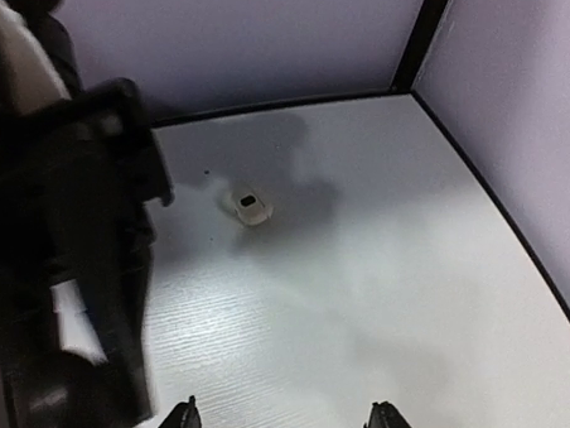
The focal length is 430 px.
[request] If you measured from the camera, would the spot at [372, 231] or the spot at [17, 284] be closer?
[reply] spot at [17, 284]
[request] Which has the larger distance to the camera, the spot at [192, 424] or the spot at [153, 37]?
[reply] spot at [153, 37]
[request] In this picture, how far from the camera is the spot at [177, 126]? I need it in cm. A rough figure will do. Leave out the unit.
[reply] 63
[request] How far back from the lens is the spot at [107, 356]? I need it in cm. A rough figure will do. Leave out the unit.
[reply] 11
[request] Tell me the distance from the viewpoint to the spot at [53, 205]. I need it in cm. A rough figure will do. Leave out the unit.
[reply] 11
